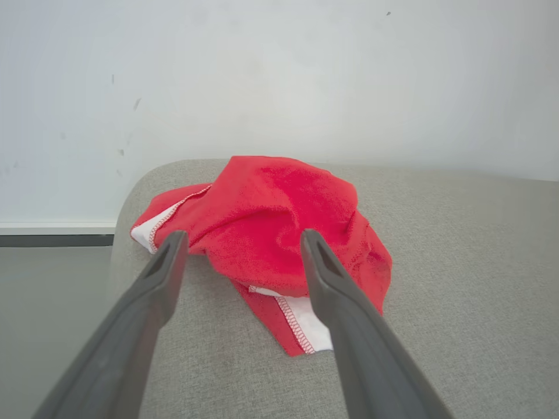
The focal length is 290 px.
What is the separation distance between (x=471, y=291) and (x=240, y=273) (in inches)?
8.77

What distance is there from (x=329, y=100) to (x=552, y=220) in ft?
1.22

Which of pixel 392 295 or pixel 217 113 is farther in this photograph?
pixel 217 113

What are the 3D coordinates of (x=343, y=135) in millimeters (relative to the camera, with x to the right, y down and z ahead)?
(115, -134, 542)

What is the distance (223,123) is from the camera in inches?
19.01

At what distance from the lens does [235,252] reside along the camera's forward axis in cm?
15.5

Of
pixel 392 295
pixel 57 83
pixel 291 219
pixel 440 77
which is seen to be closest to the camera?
pixel 291 219

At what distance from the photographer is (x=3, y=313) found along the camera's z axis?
433 mm

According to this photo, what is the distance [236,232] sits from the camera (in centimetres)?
15.9

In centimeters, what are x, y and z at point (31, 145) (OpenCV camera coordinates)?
(-41.6, -11.0, 43.8)

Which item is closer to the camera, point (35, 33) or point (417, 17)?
point (35, 33)

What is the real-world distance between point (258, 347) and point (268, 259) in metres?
0.07

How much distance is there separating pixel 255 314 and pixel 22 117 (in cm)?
49.1

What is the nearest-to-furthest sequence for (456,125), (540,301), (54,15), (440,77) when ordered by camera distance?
(540,301) → (54,15) → (440,77) → (456,125)

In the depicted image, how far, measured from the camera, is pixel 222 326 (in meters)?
0.20

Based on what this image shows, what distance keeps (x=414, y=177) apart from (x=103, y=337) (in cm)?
42.9

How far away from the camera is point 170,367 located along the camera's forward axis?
18.0 cm

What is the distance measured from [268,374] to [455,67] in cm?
54.9

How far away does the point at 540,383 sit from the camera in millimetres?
204

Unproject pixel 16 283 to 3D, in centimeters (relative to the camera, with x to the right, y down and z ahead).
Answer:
(-50.8, 14.0, 47.9)

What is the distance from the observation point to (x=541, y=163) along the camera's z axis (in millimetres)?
684

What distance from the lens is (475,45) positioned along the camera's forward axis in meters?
0.47

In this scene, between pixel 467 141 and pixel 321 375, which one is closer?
pixel 321 375
